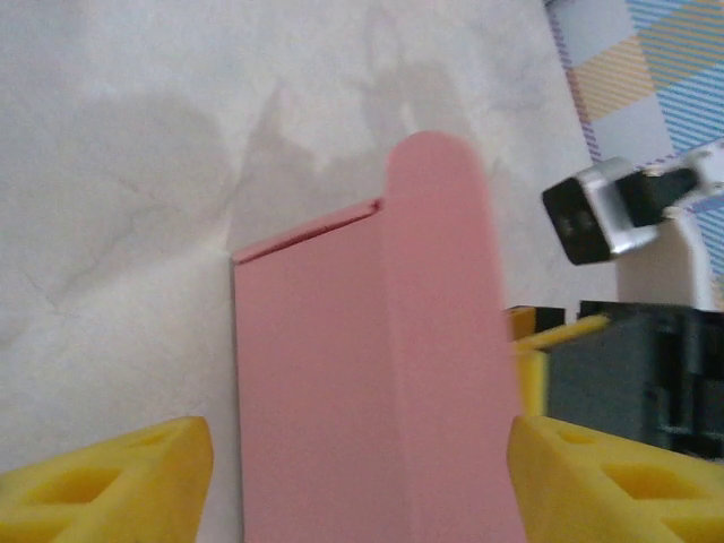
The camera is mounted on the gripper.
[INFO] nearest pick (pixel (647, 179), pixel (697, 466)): pixel (697, 466)
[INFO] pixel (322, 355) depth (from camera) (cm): 18.5
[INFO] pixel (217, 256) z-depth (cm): 23.8
